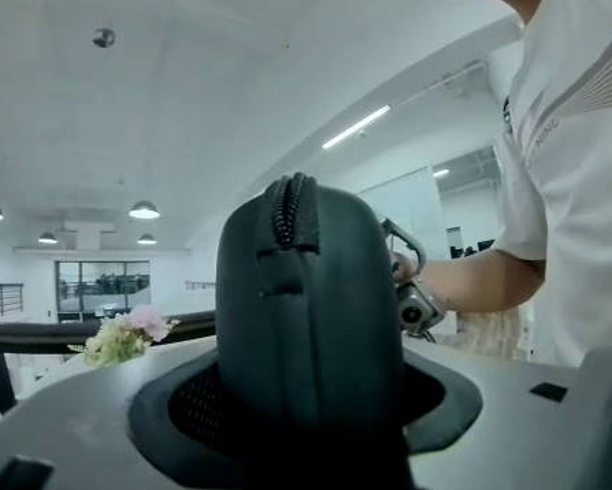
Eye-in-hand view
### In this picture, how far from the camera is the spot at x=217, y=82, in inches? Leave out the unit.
82

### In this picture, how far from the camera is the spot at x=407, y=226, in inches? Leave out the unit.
112

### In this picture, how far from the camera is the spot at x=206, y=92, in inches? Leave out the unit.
86

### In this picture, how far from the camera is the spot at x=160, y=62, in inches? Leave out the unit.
61

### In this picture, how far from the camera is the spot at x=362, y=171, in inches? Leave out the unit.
132

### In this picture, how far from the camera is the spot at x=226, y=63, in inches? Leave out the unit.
73

